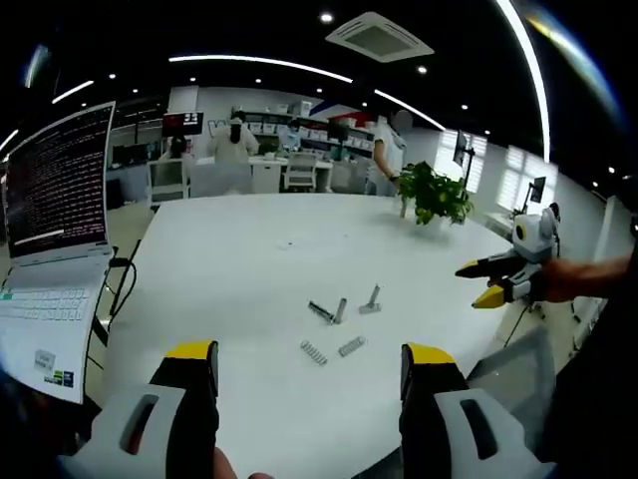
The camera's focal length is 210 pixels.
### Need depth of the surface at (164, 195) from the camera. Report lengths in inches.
72.8

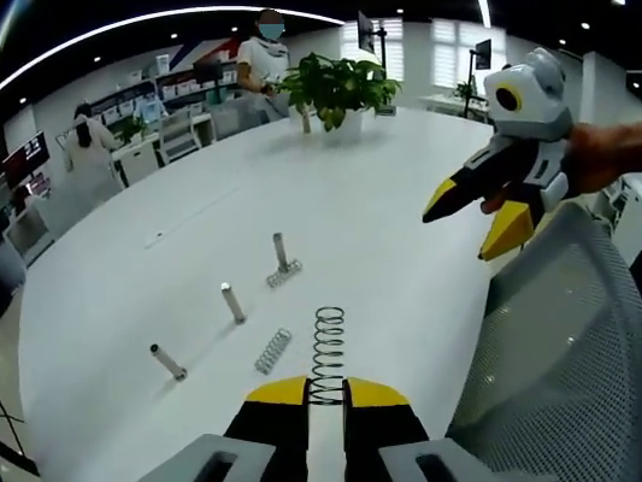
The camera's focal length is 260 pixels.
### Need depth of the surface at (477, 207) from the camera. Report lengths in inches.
17.9

